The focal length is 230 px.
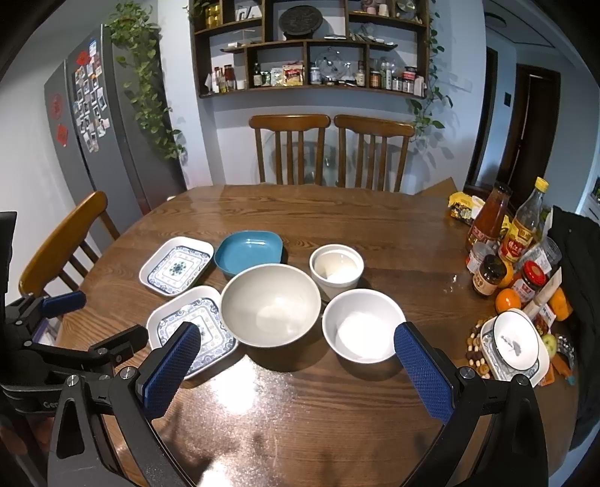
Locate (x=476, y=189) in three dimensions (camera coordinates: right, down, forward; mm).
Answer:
(2398, -896, 2321)

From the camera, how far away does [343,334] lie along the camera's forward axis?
12.33 inches

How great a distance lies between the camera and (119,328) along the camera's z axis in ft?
1.036

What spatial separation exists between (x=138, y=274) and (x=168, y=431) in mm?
337

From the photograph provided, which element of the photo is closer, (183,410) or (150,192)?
(183,410)

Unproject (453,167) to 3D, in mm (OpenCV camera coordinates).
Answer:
(1021, -581, 1185)

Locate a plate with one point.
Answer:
(516,345)

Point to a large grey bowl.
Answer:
(271,304)

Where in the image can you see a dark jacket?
(578, 285)

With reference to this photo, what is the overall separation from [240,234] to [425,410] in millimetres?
454

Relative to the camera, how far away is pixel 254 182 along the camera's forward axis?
153.8 cm

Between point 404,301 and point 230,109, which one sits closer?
point 404,301

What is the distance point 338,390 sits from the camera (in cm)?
25.7

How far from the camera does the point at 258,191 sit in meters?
0.640

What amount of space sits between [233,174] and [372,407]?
159.0cm

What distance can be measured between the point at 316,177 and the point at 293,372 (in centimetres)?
109.7

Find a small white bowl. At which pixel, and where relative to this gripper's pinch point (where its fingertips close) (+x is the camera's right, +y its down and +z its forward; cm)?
[362,325], offset (9.5, 6.6, 19.3)

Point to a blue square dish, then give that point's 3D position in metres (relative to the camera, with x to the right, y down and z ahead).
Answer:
(249, 251), at (-0.094, -0.009, 0.450)

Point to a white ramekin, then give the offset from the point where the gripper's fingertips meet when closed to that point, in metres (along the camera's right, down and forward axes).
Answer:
[336,268], offset (0.062, -0.016, 0.241)

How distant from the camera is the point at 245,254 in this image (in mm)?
445

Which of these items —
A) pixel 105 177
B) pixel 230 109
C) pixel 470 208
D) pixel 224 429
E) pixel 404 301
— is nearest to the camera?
pixel 224 429

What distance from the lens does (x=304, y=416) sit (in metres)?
0.236

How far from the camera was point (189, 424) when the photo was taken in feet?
0.714
